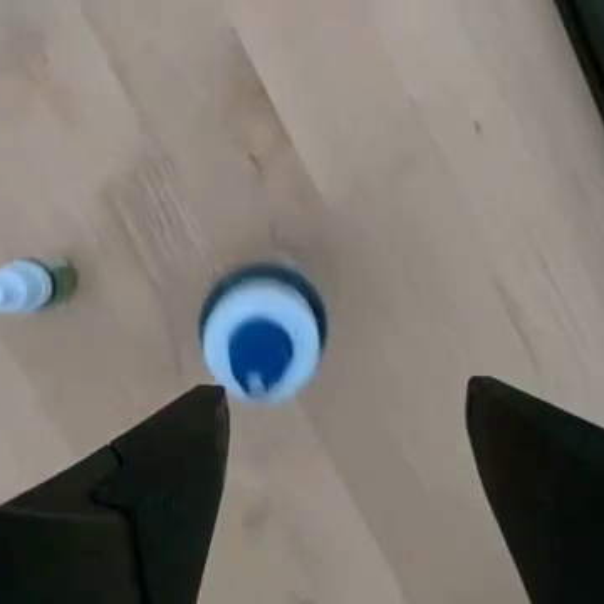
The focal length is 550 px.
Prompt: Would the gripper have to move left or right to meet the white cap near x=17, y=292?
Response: left

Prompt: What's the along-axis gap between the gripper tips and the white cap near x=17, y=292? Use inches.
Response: 2.9 in

